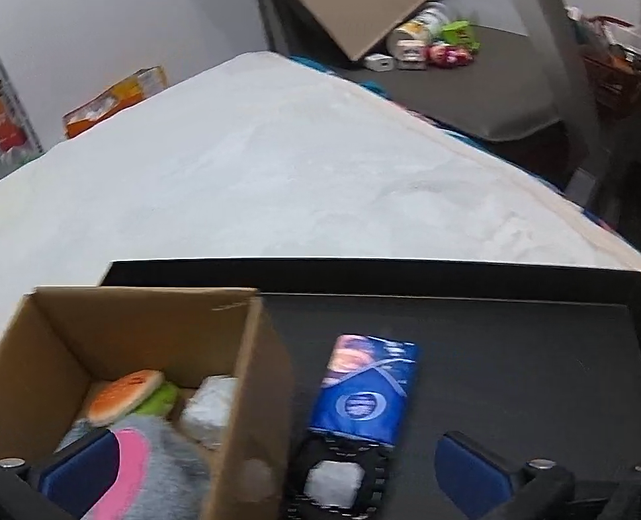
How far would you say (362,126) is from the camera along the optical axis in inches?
19.63

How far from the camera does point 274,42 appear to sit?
1.62 meters

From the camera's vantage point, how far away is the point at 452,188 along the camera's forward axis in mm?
397

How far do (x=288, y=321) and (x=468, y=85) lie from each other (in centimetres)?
46.8

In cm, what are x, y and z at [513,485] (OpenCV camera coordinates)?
(4.1, 4.5, 8.8)

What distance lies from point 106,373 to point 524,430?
0.25 m

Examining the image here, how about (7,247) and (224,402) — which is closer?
(224,402)

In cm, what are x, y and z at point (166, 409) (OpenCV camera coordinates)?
(-8.4, 8.1, 25.1)

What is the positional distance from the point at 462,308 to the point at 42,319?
260 millimetres

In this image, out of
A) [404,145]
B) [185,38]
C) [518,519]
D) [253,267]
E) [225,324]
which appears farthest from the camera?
[185,38]

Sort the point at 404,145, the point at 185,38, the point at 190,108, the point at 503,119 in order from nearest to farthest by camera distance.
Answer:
the point at 404,145 → the point at 503,119 → the point at 190,108 → the point at 185,38

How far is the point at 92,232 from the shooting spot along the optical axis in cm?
45.2

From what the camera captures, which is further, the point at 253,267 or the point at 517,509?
the point at 253,267

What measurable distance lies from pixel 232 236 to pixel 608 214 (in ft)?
1.80

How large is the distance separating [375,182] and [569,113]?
0.29m

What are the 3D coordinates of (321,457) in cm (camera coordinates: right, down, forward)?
(0.2, 9.9, 23.5)

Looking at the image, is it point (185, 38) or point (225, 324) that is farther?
point (185, 38)

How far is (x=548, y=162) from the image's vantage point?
590 mm

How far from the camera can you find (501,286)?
1.003 ft

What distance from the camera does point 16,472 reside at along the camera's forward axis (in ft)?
0.26

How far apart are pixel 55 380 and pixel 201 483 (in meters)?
0.13

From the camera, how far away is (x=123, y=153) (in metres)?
0.57

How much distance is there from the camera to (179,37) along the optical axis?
1422 millimetres
